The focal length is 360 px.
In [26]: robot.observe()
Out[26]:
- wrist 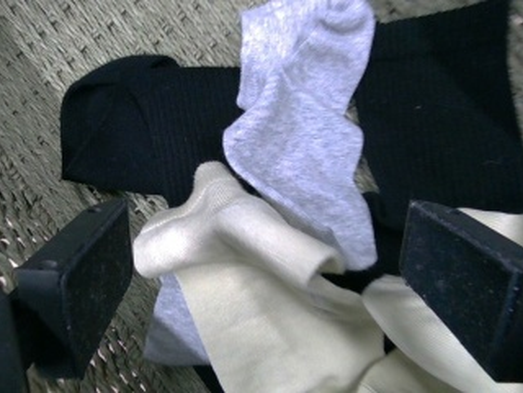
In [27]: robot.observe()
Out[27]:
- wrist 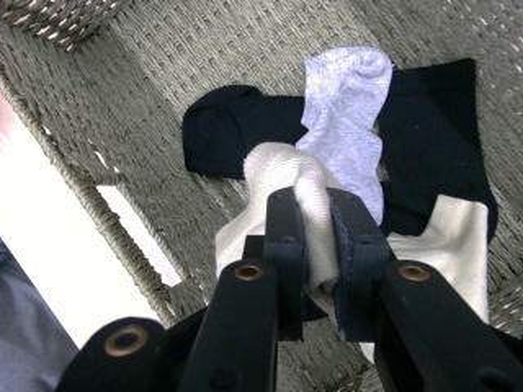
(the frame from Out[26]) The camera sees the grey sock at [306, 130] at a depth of 169 mm.
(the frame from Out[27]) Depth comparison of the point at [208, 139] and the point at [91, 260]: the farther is the point at [91, 260].
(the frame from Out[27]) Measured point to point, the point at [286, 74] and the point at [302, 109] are 38 mm apart.
